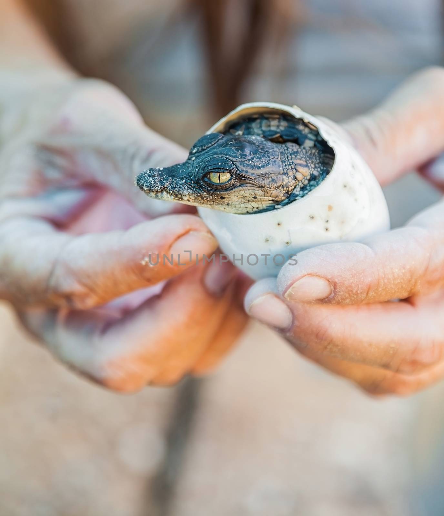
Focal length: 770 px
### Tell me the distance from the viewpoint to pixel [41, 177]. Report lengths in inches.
about 11.0in

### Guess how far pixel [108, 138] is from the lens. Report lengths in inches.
about 10.2in

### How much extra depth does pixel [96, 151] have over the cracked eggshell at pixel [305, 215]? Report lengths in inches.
about 1.9in

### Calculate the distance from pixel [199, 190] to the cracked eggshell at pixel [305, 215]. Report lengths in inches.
about 1.2in

